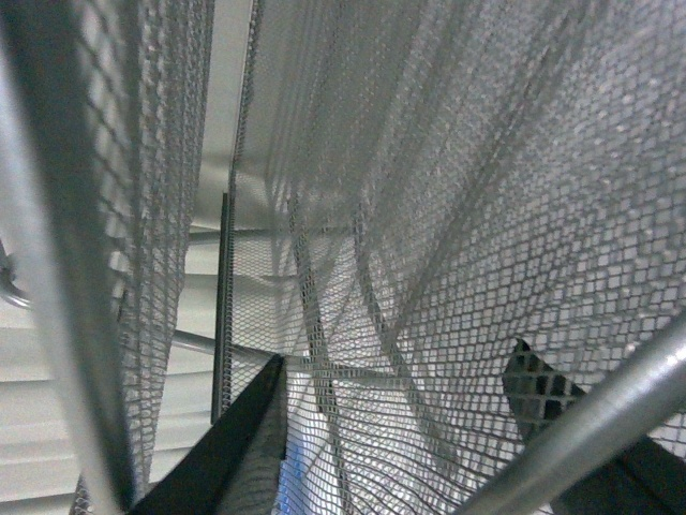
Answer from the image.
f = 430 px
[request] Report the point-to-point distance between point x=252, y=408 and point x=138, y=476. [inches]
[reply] 0.8 inches
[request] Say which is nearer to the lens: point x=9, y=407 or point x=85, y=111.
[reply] point x=85, y=111
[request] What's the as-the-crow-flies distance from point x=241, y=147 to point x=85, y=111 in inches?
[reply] 12.3 inches
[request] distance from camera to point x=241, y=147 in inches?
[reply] 13.7 inches
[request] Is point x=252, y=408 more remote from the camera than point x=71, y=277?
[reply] yes
